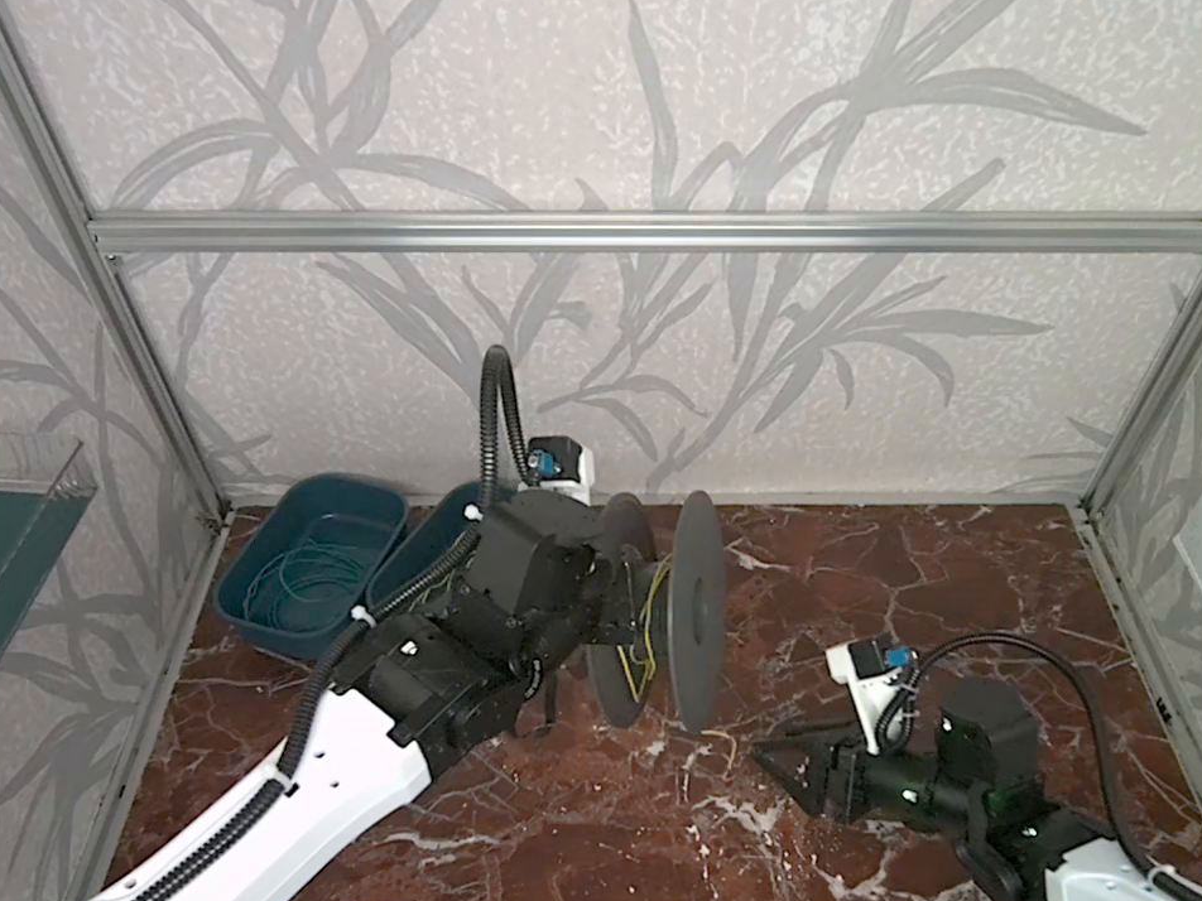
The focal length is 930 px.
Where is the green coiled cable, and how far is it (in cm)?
(306, 584), 114.7 cm
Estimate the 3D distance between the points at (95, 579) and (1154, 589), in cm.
126.3
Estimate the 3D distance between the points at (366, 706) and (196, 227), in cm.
70.4
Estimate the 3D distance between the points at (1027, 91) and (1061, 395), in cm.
40.1
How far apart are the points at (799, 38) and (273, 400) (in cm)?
72.3
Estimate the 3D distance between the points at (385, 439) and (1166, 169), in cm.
92.6
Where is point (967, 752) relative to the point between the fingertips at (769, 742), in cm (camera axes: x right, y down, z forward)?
11.8, -2.0, -15.6
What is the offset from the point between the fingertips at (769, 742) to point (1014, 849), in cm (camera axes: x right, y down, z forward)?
13.5, 4.0, -19.5
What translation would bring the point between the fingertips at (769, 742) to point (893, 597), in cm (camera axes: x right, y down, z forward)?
20.4, -12.5, 31.3
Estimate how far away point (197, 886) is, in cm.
42.8
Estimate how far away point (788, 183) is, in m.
0.954
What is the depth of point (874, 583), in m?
1.151
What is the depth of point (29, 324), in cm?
90.5
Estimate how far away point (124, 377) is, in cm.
107.1
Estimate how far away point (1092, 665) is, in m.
1.077
